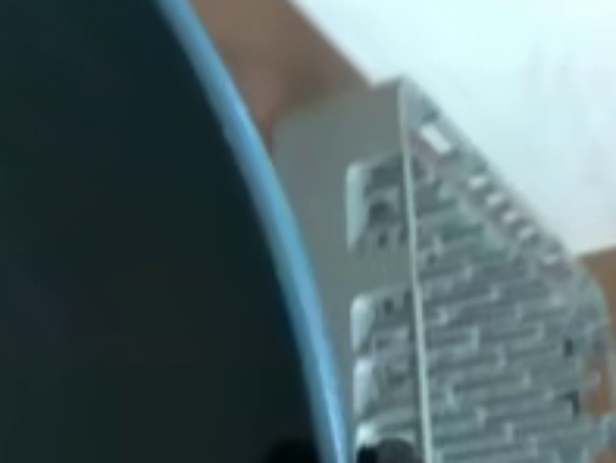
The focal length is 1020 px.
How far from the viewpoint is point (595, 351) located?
1.068 metres

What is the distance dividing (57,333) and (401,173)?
0.557 meters

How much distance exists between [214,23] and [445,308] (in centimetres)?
32.1

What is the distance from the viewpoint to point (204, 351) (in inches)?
4.76

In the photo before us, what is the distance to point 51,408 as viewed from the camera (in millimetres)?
134

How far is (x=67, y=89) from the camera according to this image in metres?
0.122

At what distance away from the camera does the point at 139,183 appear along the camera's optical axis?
0.122m

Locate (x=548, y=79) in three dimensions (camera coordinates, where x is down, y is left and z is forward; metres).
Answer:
(-0.141, -0.222, 0.926)

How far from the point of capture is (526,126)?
3.269ft

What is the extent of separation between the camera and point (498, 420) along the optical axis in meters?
0.899

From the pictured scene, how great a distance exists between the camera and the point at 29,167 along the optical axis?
12.9 centimetres

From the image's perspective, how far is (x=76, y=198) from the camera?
4.98 inches

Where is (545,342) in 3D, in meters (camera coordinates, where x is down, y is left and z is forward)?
(0.104, -0.228, 0.984)

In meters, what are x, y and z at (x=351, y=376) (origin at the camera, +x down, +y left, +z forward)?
(0.087, -0.027, 0.633)
